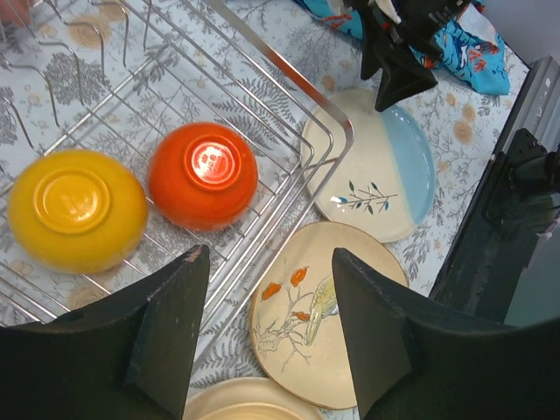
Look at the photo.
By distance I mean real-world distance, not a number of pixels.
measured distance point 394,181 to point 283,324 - 24.3 cm
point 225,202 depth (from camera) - 31.1 cm
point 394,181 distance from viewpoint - 46.7 cm
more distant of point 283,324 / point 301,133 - Point 301,133
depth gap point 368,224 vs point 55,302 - 12.9 cm
